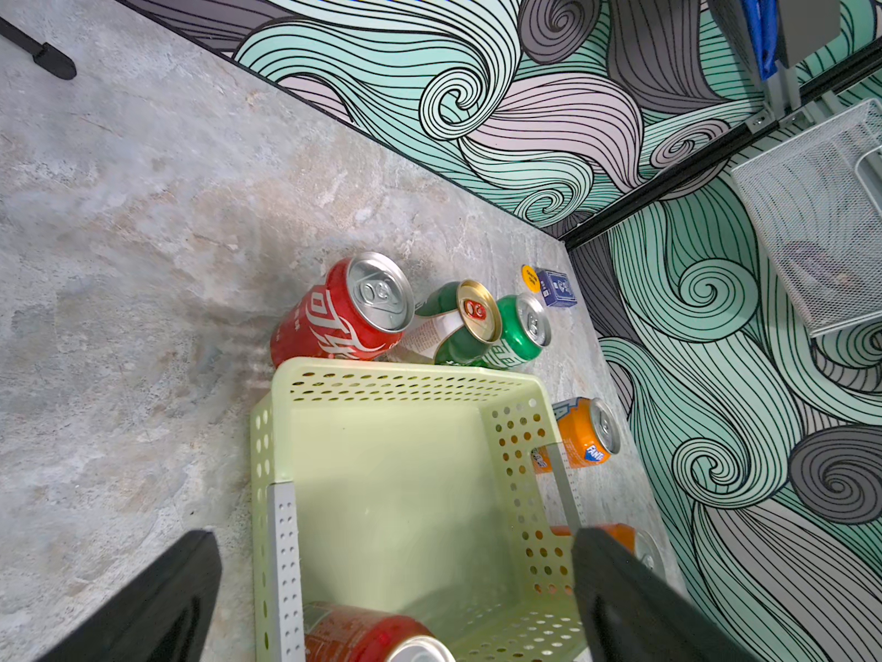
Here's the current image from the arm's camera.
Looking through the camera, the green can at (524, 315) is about 0.352 meters away.
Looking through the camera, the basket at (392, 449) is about 0.338 meters away.
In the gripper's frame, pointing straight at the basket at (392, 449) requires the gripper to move down.
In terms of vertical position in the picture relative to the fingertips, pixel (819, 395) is further up.
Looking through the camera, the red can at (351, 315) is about 0.226 meters away.
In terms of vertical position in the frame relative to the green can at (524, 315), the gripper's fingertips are further down.
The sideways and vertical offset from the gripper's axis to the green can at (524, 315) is 0.123 meters to the right and 0.053 meters down.
